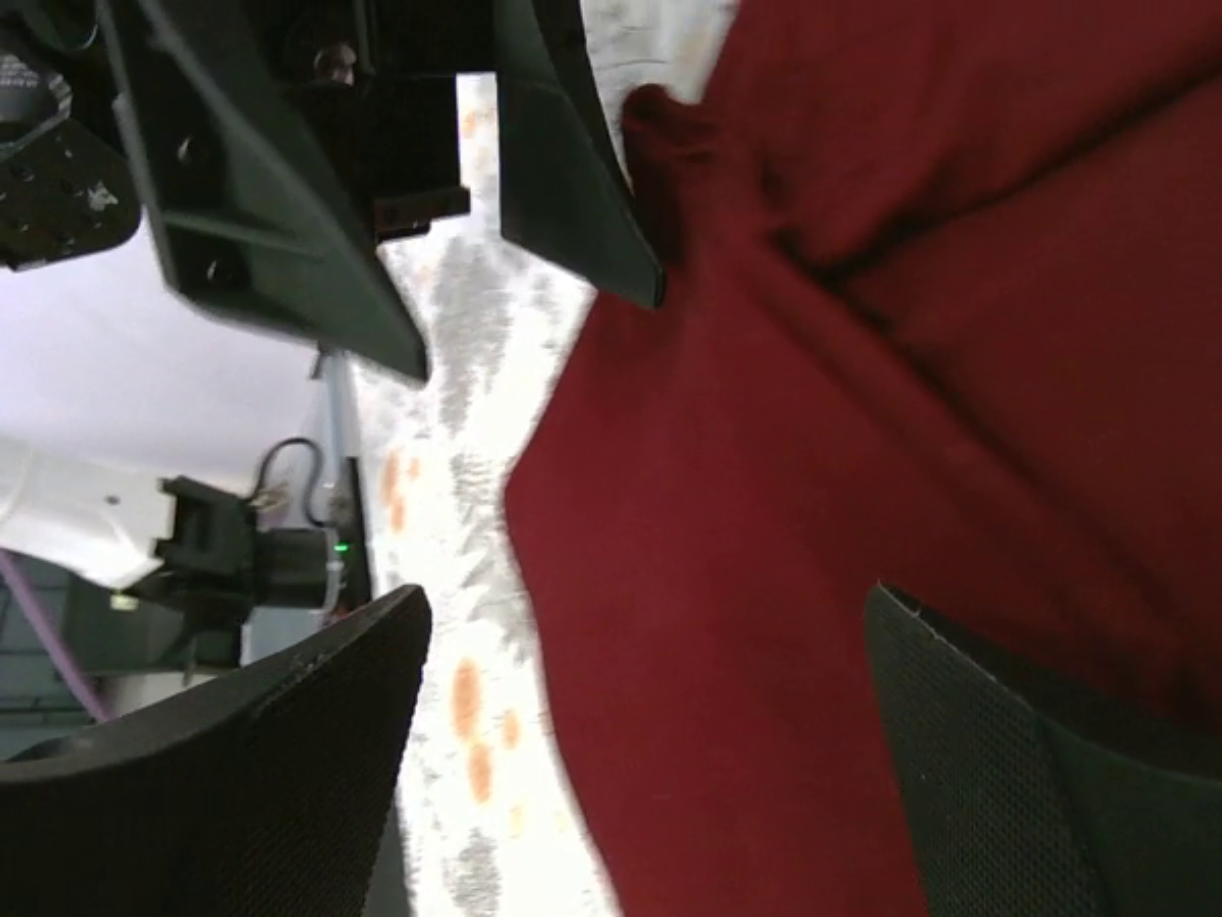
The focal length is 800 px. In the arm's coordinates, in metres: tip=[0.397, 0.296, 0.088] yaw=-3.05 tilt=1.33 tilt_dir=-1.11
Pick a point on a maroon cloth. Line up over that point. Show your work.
Maroon cloth: pixel (970, 357)
Where the gripper would land: (846, 619)
Offset right in the image: about 0.033 m
Offset up in the image: about 0.052 m
Image right, in the arm's axes = (cos(yaw), sin(yaw)) = (cos(-3.05), sin(-3.05)) = (-0.996, -0.091)
Image up, in the arm's axes = (-sin(yaw), cos(yaw)) = (0.091, -0.996)
Move = offset right * image right + offset up * image up = 0.033 * (-0.996, -0.091) + 0.052 * (0.091, -0.996) = (-0.028, -0.055) m
New position = tip + move = (0.397, 0.296) + (-0.028, -0.055) = (0.369, 0.241) m
Distance to move = sqrt((-0.028)^2 + (-0.055)^2) = 0.062 m
Lined up already (within 0.02 m)? 0.062 >= 0.02, so no
